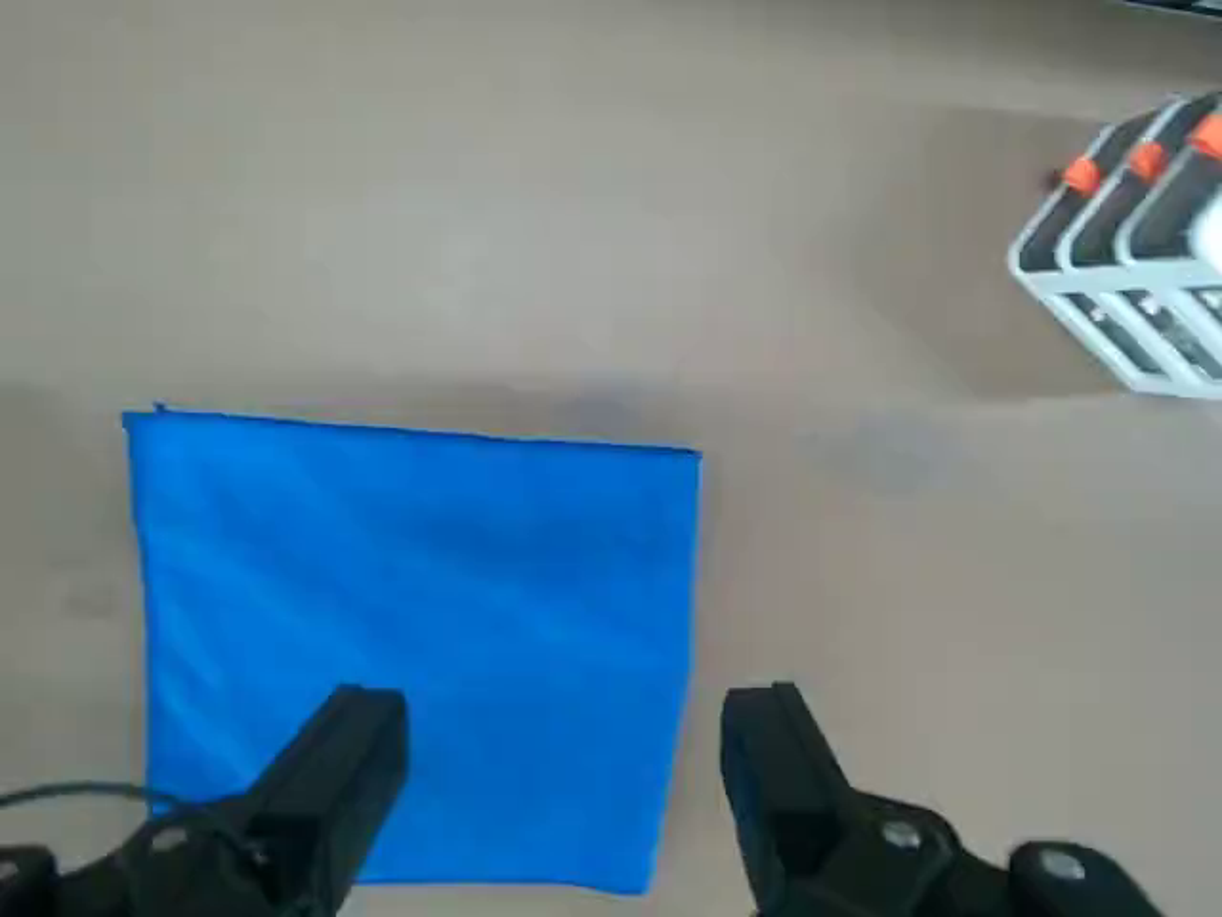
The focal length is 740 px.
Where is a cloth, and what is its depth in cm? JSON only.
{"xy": [503, 581], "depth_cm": 52.1}
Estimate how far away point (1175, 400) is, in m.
0.585
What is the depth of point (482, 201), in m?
0.480
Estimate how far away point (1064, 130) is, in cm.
52.9
